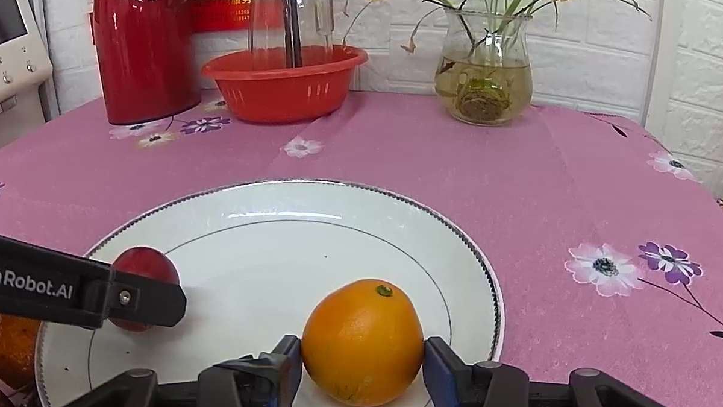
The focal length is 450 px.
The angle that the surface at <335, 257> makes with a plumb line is 78 degrees.
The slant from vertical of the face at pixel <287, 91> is 21 degrees.
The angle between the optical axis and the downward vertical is 61 degrees.
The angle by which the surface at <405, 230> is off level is 47 degrees.
